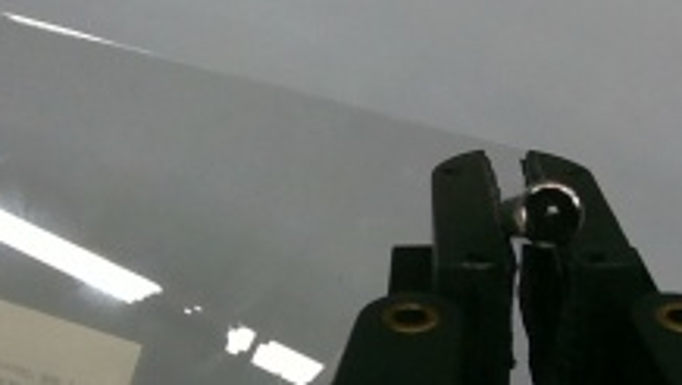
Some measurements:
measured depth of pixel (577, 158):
23 cm
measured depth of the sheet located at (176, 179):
23 cm
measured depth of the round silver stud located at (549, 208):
9 cm
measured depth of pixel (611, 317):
7 cm
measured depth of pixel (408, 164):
23 cm
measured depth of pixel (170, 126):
24 cm
